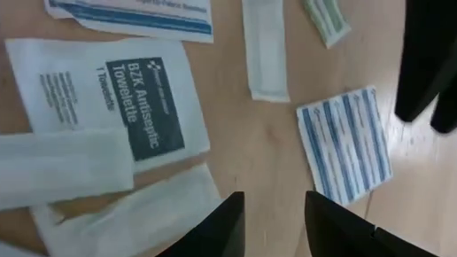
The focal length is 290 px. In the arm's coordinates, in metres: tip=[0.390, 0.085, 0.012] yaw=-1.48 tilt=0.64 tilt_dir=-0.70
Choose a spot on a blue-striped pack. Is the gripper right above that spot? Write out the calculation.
Blue-striped pack: at (344, 141)
Where the gripper would land: (252, 202)
Gap right in the picture ≈ 0.059 m
Gap up in the picture ≈ 0.032 m
Picture right, in the arm's axes = (cos(yaw), sin(yaw)) = (cos(-1.48), sin(-1.48)) = (0.091, -0.996)
Picture up, in the arm's axes = (-sin(yaw), cos(yaw)) = (0.996, 0.091)
Move = gap right × picture right + gap up × picture up = 0.059 × (0.091, -0.996) + 0.032 × (0.996, 0.091) = (0.037, -0.056) m
Target = tip + move = (0.390, 0.085) + (0.037, -0.056) = (0.427, 0.029) m
Distance to move = √(0.037² + (-0.056)²) = 0.067 m
Lined up (within 0.02 m)? 0.067 ≥ 0.02, so no
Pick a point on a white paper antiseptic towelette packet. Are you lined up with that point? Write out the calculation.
White paper antiseptic towelette packet: at (122, 93)
Where the gripper would land: (252, 202)
Gap right in the picture ≈ -0.055 m
Gap up in the picture ≈ 0.041 m
Picture right, in the arm's axes = (cos(yaw), sin(yaw)) = (cos(-1.48), sin(-1.48)) = (0.091, -0.996)
Picture up, in the arm's axes = (-sin(yaw), cos(yaw)) = (0.996, 0.091)
Move = gap right × picture right + gap up × picture up = -0.055 × (0.091, -0.996) + 0.041 × (0.996, 0.091) = (0.036, 0.059) m
Target = tip + move = (0.390, 0.085) + (0.036, 0.059) = (0.426, 0.144) m
Distance to move = √(0.036² + 0.059²) = 0.069 m
Lined up (within 0.02 m)? 0.069 ≥ 0.02, so no
